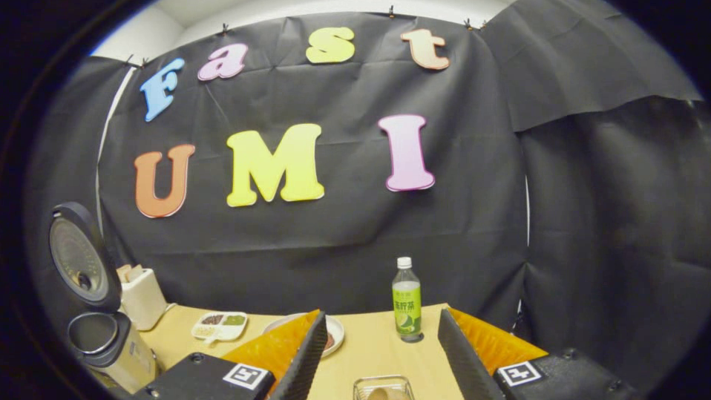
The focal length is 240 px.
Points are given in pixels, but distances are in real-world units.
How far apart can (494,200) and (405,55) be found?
0.773m

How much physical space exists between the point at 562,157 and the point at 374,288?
2.768 feet

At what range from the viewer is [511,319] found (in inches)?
29.46

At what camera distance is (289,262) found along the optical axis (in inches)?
29.67

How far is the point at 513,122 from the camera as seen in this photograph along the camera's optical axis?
77.7cm

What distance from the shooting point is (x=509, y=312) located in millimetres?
748

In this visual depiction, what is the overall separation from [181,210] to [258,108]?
1.723 feet

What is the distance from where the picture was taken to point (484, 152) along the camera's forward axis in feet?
2.551

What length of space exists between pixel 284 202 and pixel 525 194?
89.5cm

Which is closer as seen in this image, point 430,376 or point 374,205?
point 430,376

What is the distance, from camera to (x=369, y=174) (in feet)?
2.594

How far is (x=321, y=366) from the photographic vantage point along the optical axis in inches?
14.54

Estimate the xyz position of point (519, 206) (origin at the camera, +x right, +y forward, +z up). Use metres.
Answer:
(0.622, 0.755, -0.014)

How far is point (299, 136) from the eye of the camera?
2.656 ft

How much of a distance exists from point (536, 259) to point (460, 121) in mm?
674

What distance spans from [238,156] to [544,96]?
3.773 ft

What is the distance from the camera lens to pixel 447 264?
755 millimetres

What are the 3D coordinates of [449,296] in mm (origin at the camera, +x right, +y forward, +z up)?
(335, 742, -391)

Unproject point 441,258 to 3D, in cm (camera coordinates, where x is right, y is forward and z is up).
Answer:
(29.7, 75.7, -22.7)
